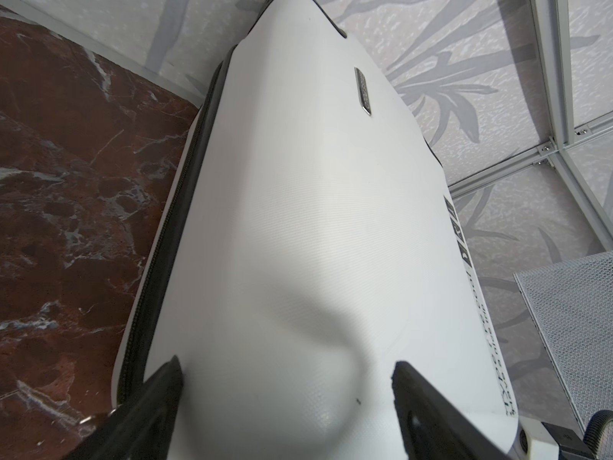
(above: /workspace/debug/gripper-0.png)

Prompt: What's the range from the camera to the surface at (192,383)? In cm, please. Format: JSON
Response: {"value_cm": 9.1}

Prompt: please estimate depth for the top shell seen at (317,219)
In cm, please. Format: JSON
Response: {"value_cm": 11.8}

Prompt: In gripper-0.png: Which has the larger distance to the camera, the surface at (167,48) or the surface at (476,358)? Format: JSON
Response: {"value": "surface at (167,48)"}

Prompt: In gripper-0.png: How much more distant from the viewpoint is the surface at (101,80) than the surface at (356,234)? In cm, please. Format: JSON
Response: {"value_cm": 14.8}

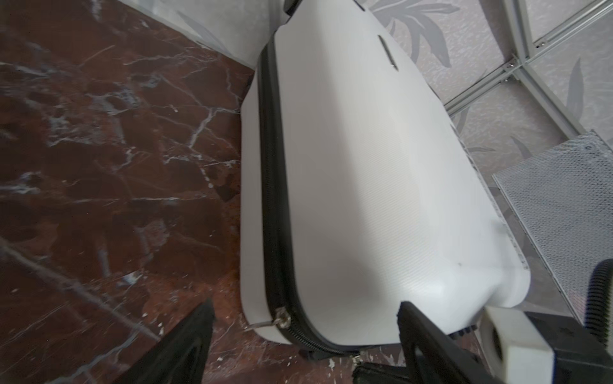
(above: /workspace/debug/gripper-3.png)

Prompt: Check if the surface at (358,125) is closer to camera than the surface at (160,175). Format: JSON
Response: {"value": true}

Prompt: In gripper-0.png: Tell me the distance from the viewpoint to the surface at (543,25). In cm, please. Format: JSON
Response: {"value_cm": 39.2}

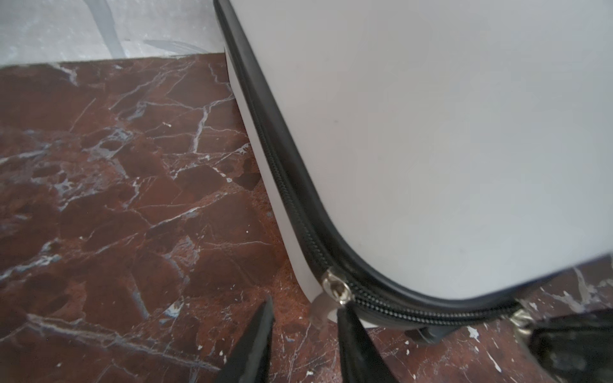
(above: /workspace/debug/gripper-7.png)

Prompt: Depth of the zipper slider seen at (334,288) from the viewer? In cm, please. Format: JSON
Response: {"value_cm": 8.2}

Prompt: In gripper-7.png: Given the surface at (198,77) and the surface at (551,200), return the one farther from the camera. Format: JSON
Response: {"value": "surface at (198,77)"}

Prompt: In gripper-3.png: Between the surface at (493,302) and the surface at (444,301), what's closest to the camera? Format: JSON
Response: {"value": "surface at (444,301)"}

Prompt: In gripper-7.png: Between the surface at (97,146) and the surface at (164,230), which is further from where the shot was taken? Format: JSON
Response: {"value": "surface at (97,146)"}

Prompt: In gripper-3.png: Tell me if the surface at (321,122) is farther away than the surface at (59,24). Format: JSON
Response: {"value": false}

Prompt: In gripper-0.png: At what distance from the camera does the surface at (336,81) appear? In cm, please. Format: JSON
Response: {"value_cm": 17.7}

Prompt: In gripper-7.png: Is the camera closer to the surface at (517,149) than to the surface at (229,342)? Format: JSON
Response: {"value": true}

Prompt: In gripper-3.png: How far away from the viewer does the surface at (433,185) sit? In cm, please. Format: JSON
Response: {"value_cm": 16.0}

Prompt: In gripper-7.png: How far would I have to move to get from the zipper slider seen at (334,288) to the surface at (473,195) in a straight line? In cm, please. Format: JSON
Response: {"value_cm": 5.4}

